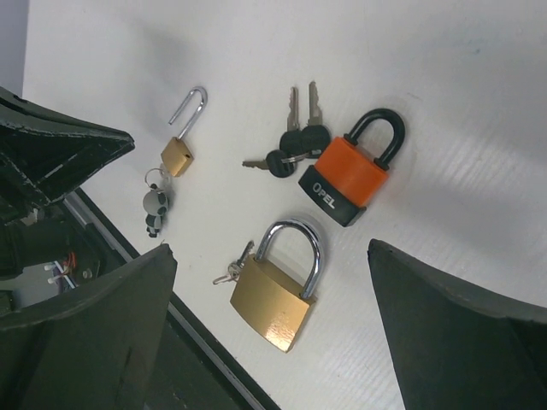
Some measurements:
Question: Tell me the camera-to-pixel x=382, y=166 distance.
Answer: 20.1 cm.

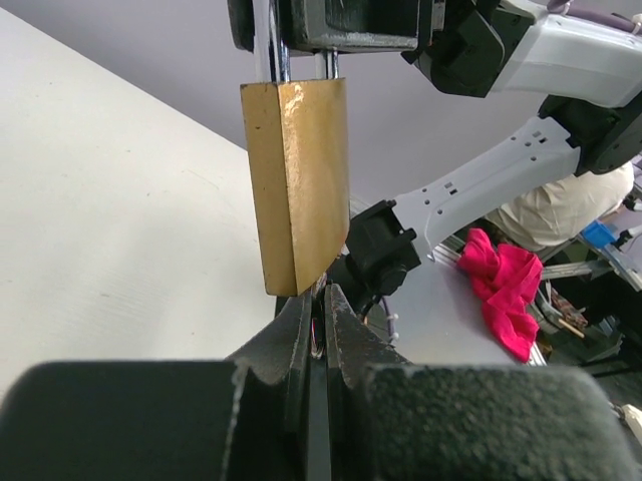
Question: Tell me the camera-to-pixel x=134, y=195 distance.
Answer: 44.7 cm.

